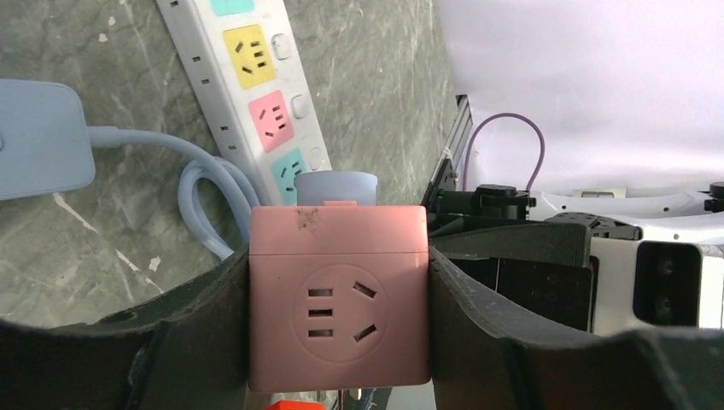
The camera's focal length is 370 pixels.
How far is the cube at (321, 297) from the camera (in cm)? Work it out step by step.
True size ≈ 5.5 cm
Edge pixels: (250, 299), (426, 296)
Apparent size = √((426 - 250)² + (299 - 296)²) = 176 px
Distance = focal length · true size / apparent size = 370 · 5.5 / 176 = 11.6 cm
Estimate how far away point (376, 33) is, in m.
0.428
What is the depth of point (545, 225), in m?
0.198
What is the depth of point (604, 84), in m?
0.641
